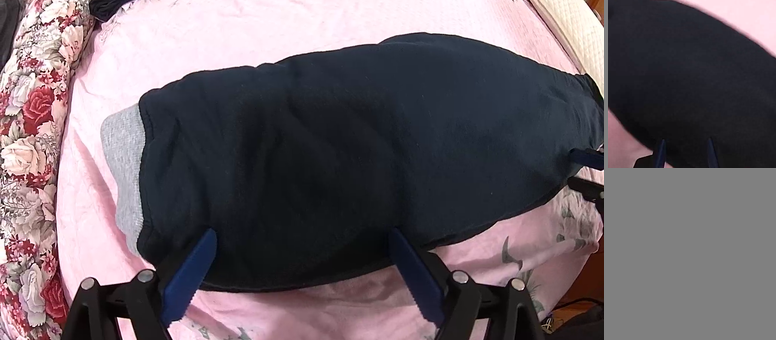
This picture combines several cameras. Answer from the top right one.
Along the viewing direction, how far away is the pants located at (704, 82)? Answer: About 0.161 m.
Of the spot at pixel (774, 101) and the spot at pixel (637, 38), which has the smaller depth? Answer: Closer: the spot at pixel (774, 101)
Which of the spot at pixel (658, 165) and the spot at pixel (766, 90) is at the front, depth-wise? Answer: The spot at pixel (658, 165), I think.
